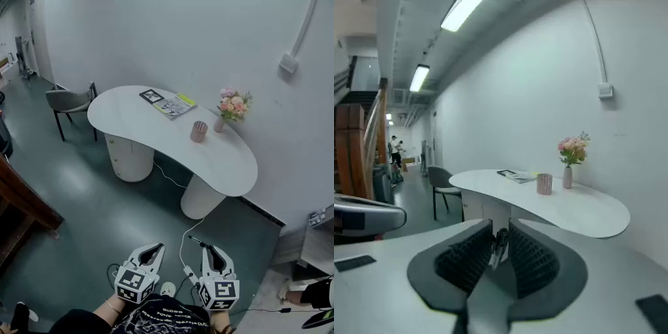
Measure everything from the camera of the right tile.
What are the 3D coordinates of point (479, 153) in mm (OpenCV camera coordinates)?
(-285, -175, 1773)

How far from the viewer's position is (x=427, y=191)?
2.601 meters

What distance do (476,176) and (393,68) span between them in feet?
8.426

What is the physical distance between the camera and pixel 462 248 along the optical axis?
7.1 cm

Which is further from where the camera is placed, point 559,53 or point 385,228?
point 559,53

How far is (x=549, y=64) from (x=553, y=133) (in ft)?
1.918

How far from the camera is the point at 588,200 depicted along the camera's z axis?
0.618 metres

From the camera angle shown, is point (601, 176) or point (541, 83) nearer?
point (601, 176)

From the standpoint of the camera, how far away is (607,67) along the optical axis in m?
0.614

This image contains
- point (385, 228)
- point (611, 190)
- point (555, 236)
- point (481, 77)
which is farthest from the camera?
point (481, 77)

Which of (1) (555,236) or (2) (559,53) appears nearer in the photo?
(1) (555,236)

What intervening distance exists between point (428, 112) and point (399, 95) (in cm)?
93.1

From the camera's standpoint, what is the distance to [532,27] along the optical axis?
0.899 meters

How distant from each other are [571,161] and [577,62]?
2.412 ft

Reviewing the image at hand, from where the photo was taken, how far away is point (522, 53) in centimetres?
104.8

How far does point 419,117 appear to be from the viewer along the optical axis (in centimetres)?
400.6

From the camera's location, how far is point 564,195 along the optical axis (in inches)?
27.85

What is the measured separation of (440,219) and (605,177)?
1.822m

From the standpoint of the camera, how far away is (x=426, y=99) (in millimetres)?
3269

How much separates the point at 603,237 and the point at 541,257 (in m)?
0.459

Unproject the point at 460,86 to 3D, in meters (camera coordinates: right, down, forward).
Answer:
(-0.673, -1.309, 1.960)

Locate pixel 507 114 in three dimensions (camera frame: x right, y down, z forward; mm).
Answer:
(66, -531, 1321)

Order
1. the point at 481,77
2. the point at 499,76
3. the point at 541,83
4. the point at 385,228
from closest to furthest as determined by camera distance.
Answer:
1. the point at 385,228
2. the point at 541,83
3. the point at 499,76
4. the point at 481,77
